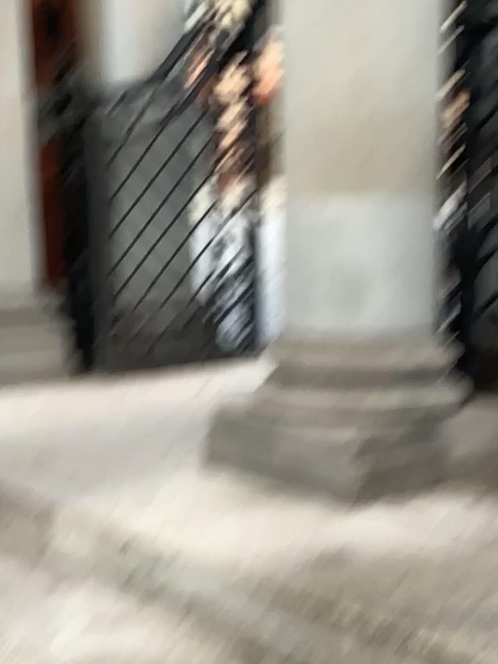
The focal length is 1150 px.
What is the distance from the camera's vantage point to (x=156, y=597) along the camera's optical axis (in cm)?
229

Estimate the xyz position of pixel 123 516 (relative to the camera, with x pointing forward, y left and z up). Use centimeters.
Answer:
(262, 29, -42)

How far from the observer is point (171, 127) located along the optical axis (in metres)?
4.87

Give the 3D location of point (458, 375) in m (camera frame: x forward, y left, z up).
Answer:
(2.98, -0.54, -0.11)

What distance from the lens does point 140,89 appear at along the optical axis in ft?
15.9

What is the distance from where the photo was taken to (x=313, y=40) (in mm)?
2642

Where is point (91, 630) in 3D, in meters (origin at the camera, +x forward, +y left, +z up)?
(2.22, 0.31, -0.58)

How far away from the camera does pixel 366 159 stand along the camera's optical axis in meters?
2.63

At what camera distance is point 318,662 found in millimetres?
1911

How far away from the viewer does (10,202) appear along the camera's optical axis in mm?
4501

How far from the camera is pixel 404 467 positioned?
8.68 feet

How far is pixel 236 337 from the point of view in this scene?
16.1 ft
